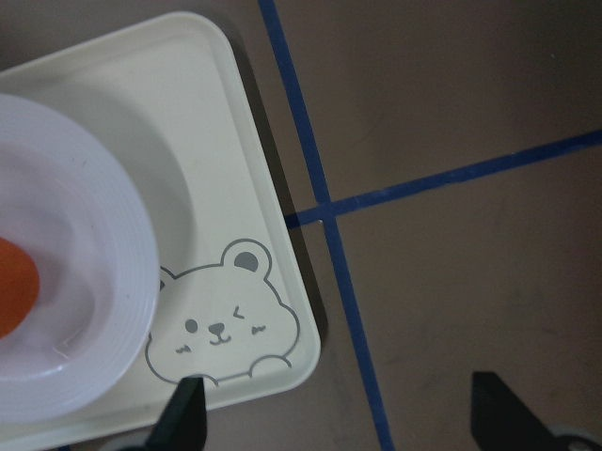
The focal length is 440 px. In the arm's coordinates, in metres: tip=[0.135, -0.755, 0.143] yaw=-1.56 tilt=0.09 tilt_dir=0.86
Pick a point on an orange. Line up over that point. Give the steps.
Orange: at (14, 287)
Going straight down, the gripper lands at: (335, 296)
Error right in the image ≈ -0.212 m
Error up in the image ≈ 0.016 m
Image right, in the arm's axes = (cos(yaw), sin(yaw)) = (cos(-1.56), sin(-1.56)) = (0.011, -1.000)
Image up, in the arm's axes = (-sin(yaw), cos(yaw)) = (1.000, 0.011)
Move = error right × image right + error up × image up = -0.212 × (0.011, -1.000) + 0.016 × (1.000, 0.011) = (0.014, 0.212) m
Goal = tip + move = (0.135, -0.755) + (0.014, 0.212) = (0.149, -0.543) m
Distance to move = √(0.014² + 0.212²) = 0.212 m
Lined up before moving (within 0.02 m)? 0.212 ≥ 0.02, so no
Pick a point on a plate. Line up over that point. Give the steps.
Plate: at (84, 273)
Going straight down, the gripper lands at: (335, 296)
Error right in the image ≈ -0.179 m
Error up in the image ≈ 0.020 m
Image right, in the arm's axes = (cos(yaw), sin(yaw)) = (cos(-1.56), sin(-1.56)) = (0.011, -1.000)
Image up, in the arm's axes = (-sin(yaw), cos(yaw)) = (1.000, 0.011)
Move = error right × image right + error up × image up = -0.179 × (0.011, -1.000) + 0.020 × (1.000, 0.011) = (0.018, 0.179) m
Goal = tip + move = (0.135, -0.755) + (0.018, 0.179) = (0.153, -0.576) m
Distance to move = √(0.018² + 0.179²) = 0.180 m
Lined up before moving (within 0.02 m)? 0.180 ≥ 0.02, so no
